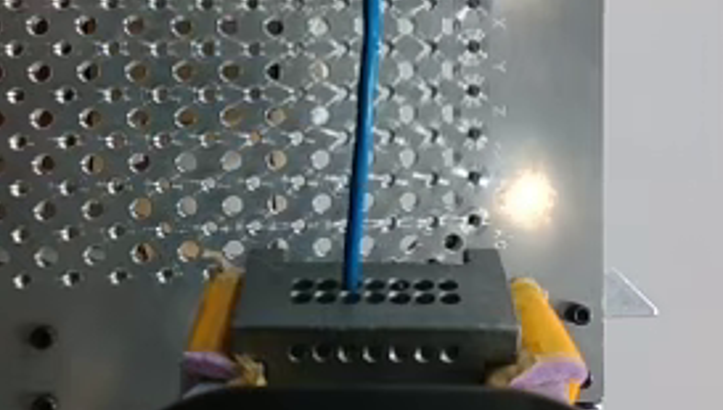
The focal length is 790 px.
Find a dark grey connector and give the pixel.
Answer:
[372,321]

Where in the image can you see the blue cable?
(369, 54)

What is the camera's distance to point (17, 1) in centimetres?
34.4

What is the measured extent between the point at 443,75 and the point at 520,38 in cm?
4.0

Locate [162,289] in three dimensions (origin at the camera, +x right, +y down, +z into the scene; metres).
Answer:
(-0.088, 0.038, 0.355)

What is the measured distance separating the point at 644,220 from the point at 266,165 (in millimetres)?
184

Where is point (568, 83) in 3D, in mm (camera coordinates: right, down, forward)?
(95, -56, 367)

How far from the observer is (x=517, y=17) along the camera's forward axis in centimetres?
36.3

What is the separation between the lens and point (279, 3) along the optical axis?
35.2cm

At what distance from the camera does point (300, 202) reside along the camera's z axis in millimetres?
359

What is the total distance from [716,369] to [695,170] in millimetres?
102

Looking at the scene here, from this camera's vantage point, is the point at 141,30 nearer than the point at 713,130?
Yes

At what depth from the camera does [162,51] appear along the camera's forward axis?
0.350 m

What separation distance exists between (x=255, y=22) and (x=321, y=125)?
54mm

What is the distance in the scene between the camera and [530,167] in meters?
0.368

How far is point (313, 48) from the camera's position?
355 mm

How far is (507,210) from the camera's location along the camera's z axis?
1.209 ft

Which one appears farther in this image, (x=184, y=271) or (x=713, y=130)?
(x=713, y=130)
